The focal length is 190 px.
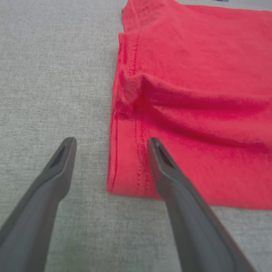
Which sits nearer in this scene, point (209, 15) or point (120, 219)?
point (120, 219)

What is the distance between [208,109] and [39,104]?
123 millimetres

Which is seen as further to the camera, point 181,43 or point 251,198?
point 181,43

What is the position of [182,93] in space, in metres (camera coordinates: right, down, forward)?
(0.031, -0.029, 0.128)

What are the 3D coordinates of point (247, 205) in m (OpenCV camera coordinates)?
(0.066, 0.042, 0.117)

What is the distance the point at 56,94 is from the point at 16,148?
5.0 cm

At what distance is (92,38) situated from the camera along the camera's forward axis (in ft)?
0.587

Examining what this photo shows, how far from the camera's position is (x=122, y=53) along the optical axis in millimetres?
147

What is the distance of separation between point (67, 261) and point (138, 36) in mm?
160

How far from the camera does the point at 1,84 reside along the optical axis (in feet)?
0.450

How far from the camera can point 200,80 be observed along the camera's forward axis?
160 millimetres

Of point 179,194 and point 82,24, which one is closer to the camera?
point 179,194

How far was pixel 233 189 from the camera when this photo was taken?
0.117 meters

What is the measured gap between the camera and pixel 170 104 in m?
0.131

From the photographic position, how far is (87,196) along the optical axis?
0.107 m

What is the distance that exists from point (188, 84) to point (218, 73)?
0.037 m

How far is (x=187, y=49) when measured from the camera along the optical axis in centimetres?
17.3
